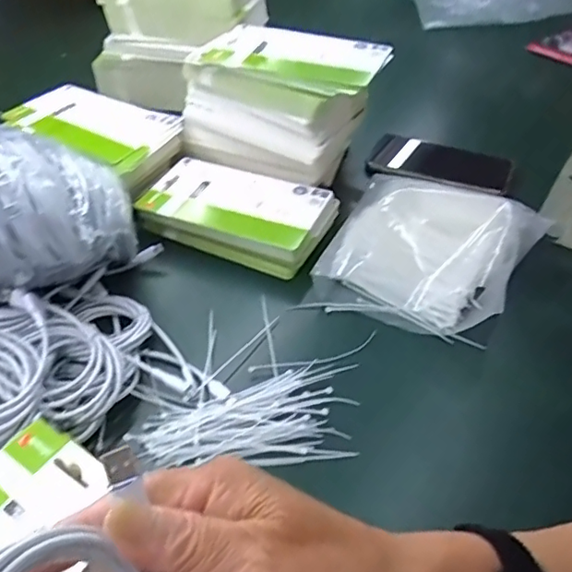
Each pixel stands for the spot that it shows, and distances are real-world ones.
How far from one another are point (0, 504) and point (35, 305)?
155mm

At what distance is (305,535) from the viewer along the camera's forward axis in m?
0.227

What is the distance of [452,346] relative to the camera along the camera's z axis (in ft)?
1.570

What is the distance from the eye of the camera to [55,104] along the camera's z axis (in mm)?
657

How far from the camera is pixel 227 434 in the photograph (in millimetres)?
421

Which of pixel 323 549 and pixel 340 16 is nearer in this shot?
pixel 323 549

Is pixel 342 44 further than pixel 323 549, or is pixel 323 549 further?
pixel 342 44

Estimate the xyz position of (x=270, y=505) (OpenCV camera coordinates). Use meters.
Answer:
(-0.006, 0.090, 0.233)

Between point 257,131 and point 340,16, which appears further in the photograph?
point 340,16

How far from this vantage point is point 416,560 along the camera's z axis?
0.248 meters

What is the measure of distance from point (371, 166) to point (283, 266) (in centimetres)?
19.9

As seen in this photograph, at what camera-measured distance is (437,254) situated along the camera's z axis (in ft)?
1.698

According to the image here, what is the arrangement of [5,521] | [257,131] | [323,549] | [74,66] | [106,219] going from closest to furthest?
[323,549]
[5,521]
[106,219]
[257,131]
[74,66]

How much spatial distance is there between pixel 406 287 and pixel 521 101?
18.91 inches

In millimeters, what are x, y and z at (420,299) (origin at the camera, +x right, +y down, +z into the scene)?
(119, 12, 504)

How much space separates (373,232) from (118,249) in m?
0.235

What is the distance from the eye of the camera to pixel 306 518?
0.761 ft

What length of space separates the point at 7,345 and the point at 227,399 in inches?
6.55

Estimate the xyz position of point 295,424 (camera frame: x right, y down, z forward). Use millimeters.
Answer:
(7, 104, 425)

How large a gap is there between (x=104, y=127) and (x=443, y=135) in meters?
0.690

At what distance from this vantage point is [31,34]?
901mm

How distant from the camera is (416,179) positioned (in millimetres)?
609

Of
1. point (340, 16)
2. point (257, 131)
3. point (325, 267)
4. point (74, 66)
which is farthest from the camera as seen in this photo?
point (340, 16)
